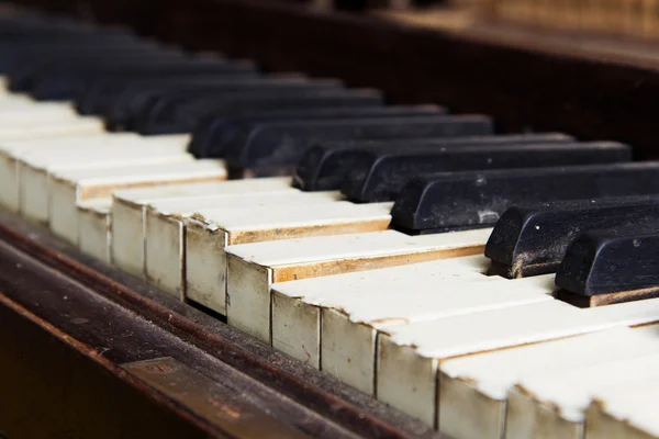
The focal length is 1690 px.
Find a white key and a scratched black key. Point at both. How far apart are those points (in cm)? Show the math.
White key: pixel (384, 306), depth: about 36.1 cm
Scratched black key: pixel (446, 159), depth: about 47.5 cm
Difference across the image: about 4.1 cm
Depth difference = 47.5 - 36.1 = 11.4 cm
Straight-line distance = sqrt(difference across the image^2 + depth difference^2) = sqrt(4.1^2 + 11.4^2) = 12.1 cm
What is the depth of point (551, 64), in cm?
52.8
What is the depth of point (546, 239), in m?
0.395
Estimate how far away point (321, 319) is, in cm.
36.5
